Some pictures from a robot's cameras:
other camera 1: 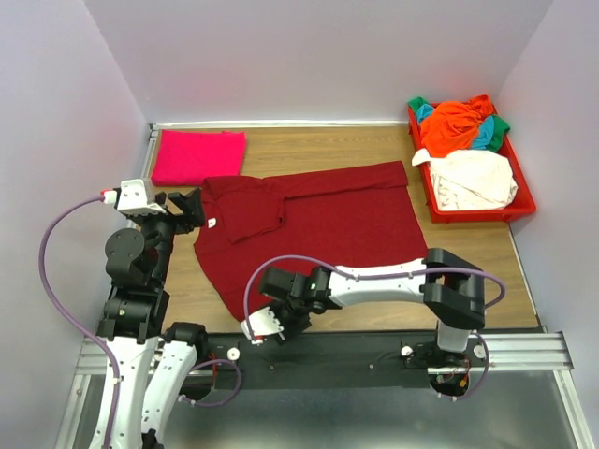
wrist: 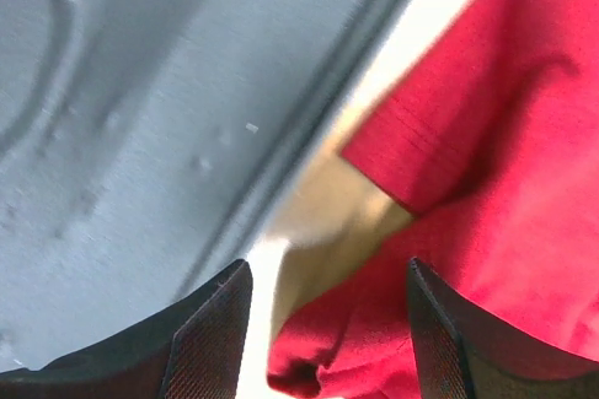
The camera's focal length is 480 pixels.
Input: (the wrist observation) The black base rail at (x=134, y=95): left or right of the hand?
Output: left
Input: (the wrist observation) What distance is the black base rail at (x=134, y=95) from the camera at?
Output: 147 mm
